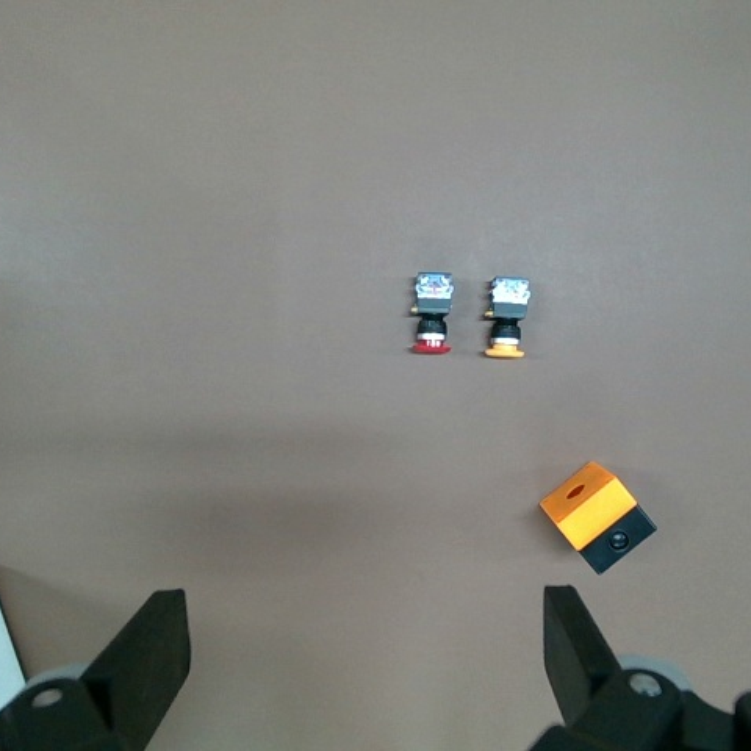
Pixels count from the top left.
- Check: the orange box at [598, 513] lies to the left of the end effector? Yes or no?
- no
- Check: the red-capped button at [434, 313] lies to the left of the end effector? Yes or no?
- no
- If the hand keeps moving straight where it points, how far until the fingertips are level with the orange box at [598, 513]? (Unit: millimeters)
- 379 millimeters
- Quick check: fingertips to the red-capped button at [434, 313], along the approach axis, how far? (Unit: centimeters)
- 43.8 centimeters
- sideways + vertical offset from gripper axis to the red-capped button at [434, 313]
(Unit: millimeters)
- 43 millimeters to the right; 72 millimeters up
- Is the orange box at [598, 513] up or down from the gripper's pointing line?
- down
